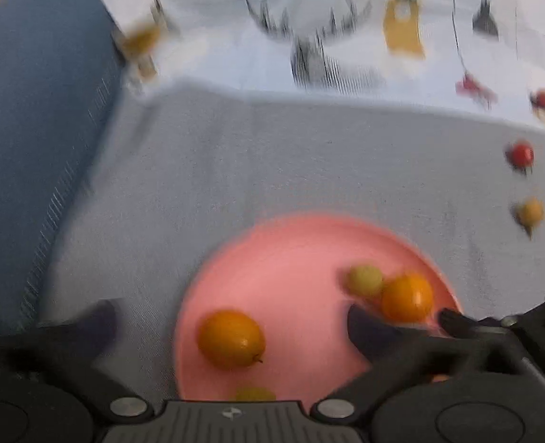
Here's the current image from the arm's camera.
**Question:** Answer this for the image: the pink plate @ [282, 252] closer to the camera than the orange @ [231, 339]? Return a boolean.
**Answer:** False

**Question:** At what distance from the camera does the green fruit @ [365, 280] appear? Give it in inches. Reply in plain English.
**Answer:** The distance from the camera to the green fruit @ [365, 280] is 9.7 in.

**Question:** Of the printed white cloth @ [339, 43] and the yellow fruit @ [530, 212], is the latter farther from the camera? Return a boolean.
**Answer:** False

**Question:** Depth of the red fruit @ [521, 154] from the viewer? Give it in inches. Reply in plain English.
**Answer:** The range from the camera to the red fruit @ [521, 154] is 13.5 in.

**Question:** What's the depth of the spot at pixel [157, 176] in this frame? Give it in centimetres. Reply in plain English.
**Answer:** The camera sees the spot at pixel [157, 176] at a depth of 29.8 cm.

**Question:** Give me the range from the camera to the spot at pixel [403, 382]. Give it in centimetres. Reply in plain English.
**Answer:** The spot at pixel [403, 382] sits 7.2 cm from the camera.

